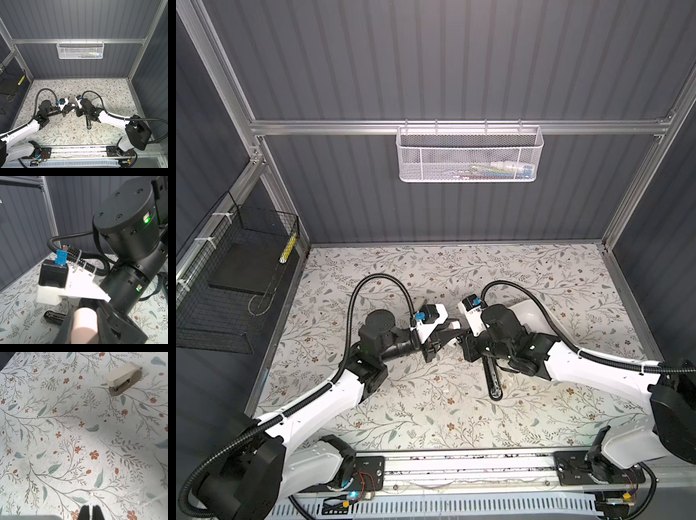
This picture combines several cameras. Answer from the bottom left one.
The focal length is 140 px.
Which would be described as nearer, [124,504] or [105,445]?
[124,504]

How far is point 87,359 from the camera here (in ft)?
1.140

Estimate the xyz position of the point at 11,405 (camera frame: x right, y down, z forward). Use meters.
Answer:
(-0.200, -0.079, 0.399)

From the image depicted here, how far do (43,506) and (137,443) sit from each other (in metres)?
0.195

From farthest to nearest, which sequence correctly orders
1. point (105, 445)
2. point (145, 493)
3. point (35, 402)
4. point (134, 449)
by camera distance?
point (35, 402)
point (105, 445)
point (134, 449)
point (145, 493)

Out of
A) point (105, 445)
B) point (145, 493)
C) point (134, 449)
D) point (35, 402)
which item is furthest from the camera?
point (35, 402)

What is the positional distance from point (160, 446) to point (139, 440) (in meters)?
0.033

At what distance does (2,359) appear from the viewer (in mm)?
528

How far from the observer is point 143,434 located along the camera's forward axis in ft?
0.757

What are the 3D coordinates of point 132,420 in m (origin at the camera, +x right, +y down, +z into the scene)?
(0.087, -0.026, 0.247)

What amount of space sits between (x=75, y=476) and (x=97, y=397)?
6.18 inches

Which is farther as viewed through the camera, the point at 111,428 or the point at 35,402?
the point at 35,402

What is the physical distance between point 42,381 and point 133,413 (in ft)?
0.849

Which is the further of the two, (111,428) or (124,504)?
(111,428)

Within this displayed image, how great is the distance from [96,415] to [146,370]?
0.426 ft

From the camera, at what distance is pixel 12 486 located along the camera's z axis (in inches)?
11.78

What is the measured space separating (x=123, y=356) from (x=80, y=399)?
134mm

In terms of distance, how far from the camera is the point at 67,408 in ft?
1.036

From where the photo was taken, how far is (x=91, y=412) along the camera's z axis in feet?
0.943

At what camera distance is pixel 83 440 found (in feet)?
0.893

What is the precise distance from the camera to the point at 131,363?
0.255 metres

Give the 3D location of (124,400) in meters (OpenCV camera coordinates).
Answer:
(0.079, -0.065, 0.268)

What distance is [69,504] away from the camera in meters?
0.240
